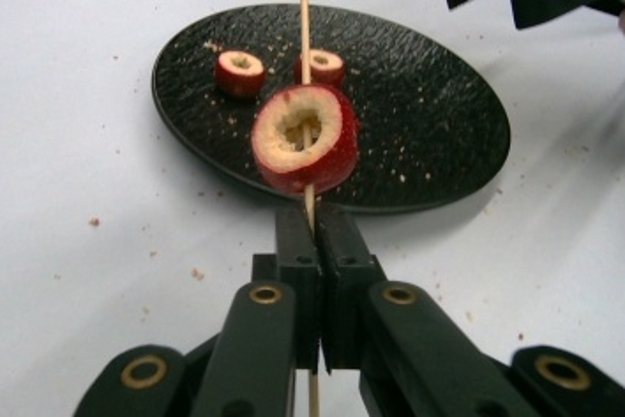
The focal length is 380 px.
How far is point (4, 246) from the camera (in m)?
0.161
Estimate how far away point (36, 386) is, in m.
0.128
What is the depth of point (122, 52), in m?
0.268
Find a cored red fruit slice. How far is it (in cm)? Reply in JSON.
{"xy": [309, 105], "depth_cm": 8.8}
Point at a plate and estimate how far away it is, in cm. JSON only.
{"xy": [428, 105], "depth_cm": 24.3}
